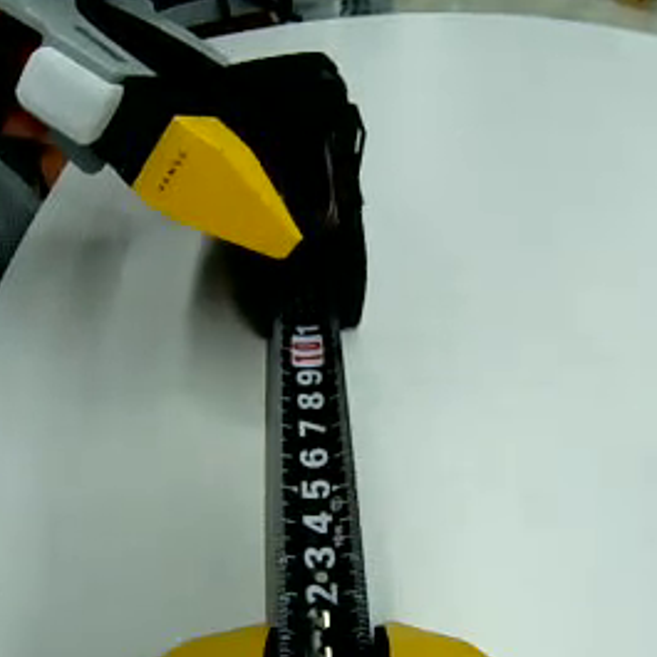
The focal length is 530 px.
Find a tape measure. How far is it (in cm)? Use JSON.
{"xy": [316, 546], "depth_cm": 12.7}
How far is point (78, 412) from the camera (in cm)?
17.9
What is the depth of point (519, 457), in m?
0.15
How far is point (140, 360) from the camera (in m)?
0.19
